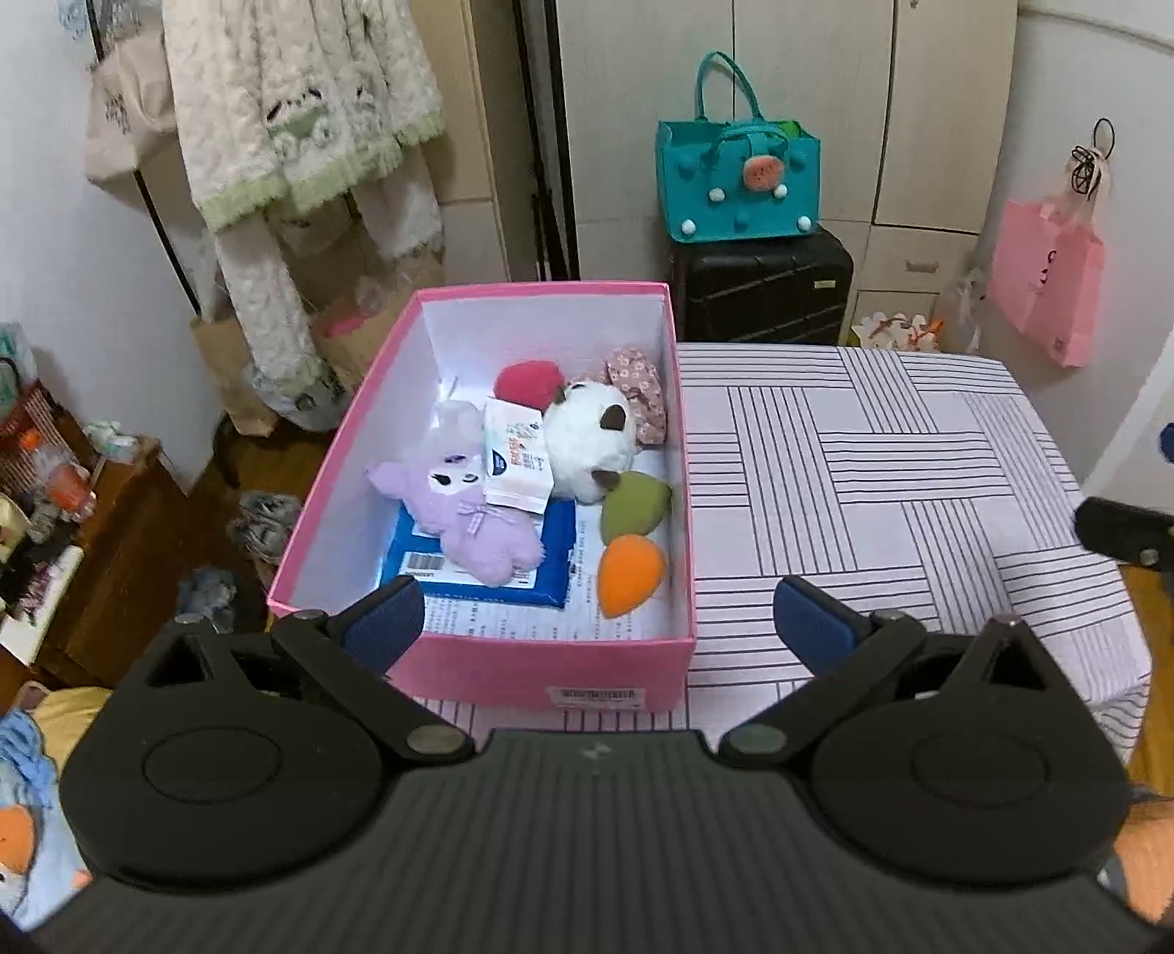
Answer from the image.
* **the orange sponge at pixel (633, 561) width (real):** 38 millimeters
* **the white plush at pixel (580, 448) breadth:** 59 millimeters
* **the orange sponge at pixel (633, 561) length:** 54 millimeters
